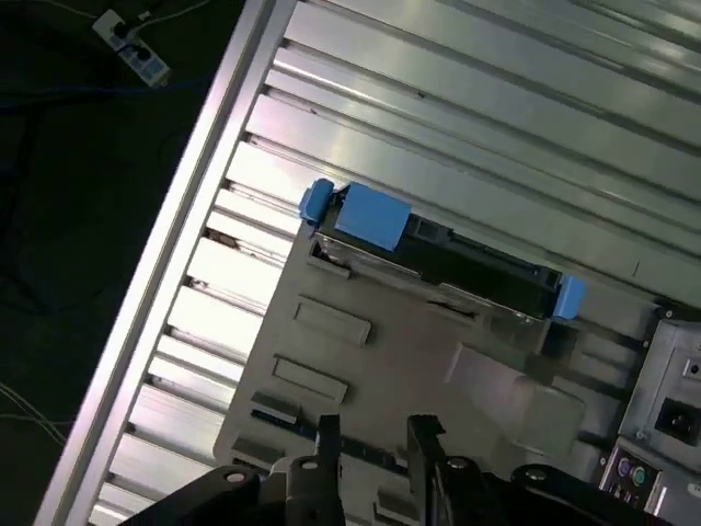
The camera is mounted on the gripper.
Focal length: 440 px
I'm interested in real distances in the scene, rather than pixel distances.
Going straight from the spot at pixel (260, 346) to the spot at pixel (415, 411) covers 12.5 centimetres.
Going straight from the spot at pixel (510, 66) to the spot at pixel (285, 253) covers 22.9 centimetres.
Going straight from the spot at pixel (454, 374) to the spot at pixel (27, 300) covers 125.2 centimetres.
